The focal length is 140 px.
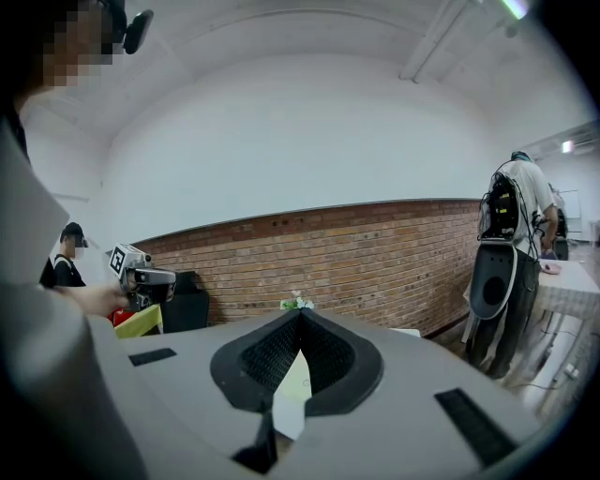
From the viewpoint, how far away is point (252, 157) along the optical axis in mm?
819

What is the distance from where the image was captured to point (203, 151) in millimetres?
807

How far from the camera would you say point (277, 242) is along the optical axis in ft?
3.267

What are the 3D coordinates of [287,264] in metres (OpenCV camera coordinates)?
(-0.098, 0.179, 1.000)

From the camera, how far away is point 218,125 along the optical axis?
79.2 cm

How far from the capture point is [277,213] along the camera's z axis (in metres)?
0.855

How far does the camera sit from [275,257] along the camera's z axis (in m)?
1.000

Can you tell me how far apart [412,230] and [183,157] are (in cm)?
188.4

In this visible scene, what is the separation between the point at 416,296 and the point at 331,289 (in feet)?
2.643

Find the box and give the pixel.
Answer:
(291, 386)

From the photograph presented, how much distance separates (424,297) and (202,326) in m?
1.844

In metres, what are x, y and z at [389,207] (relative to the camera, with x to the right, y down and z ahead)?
(0.679, -0.247, 0.974)

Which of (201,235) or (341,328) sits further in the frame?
(201,235)

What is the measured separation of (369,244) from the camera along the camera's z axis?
0.987 m

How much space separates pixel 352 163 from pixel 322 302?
99.5cm

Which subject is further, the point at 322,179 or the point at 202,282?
the point at 202,282

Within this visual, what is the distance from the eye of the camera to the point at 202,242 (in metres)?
1.003

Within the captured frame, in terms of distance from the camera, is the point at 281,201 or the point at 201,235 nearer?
the point at 281,201
